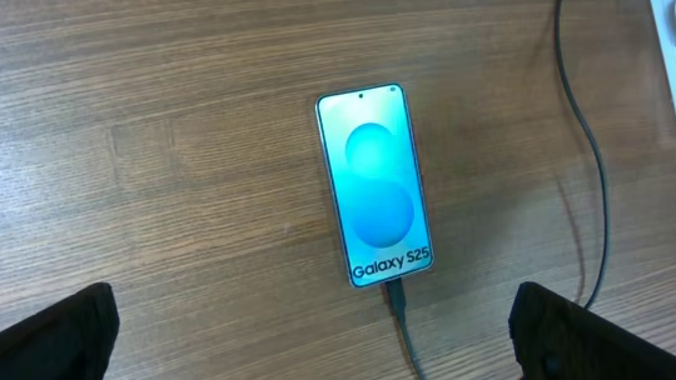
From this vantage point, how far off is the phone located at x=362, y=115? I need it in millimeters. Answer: The phone located at x=362, y=115 appears at a camera distance of 301 mm.
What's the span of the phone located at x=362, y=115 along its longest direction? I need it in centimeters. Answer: Lengthwise, the phone located at x=362, y=115 comes in at around 14.6 cm.
